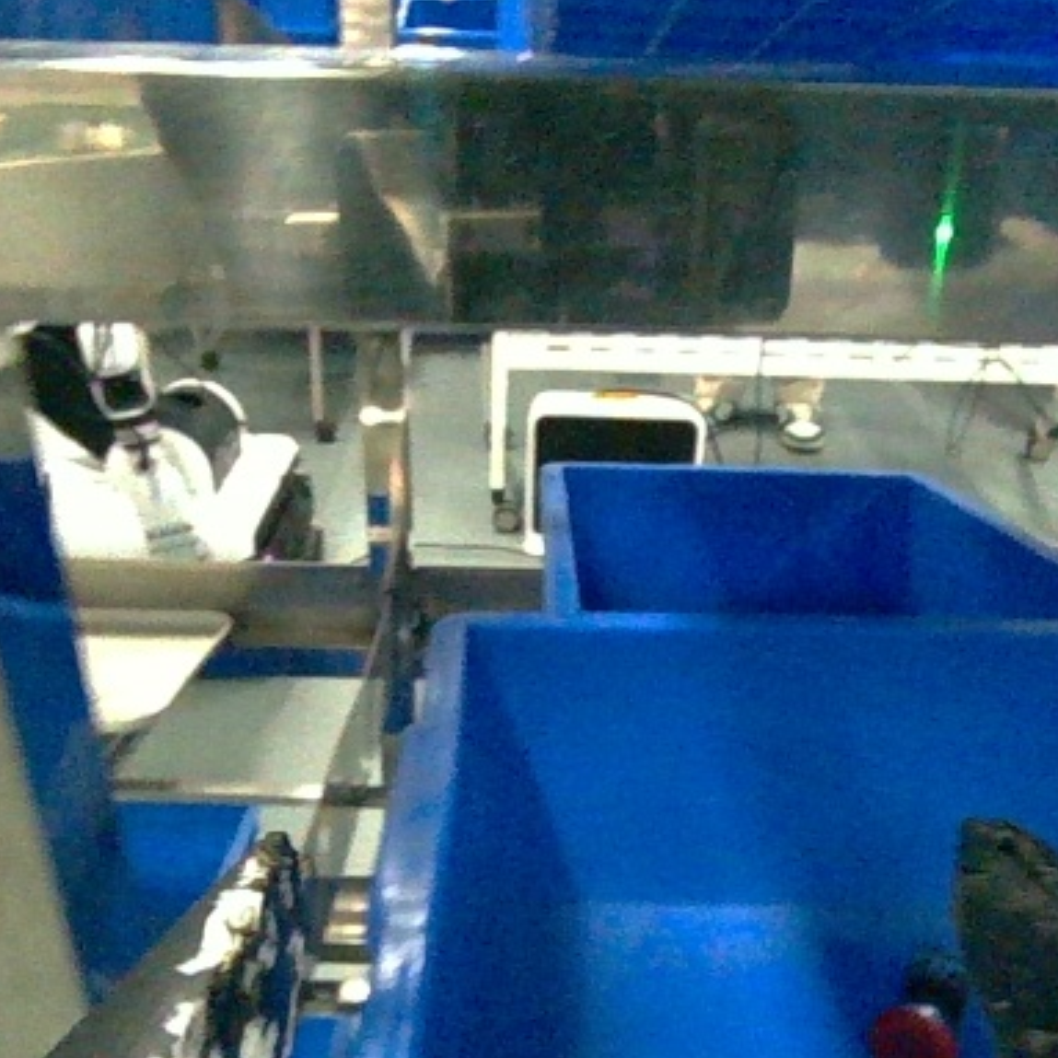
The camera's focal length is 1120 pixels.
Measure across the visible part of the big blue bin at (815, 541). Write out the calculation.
Real span ≈ 34.7 cm
Edges: (547, 537), (1038, 545)
Span in the image = √((1038 − 547)² + (545 − 537)²) = 491 px
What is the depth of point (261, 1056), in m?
0.088
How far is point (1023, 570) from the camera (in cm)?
79.0
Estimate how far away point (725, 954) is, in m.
0.571
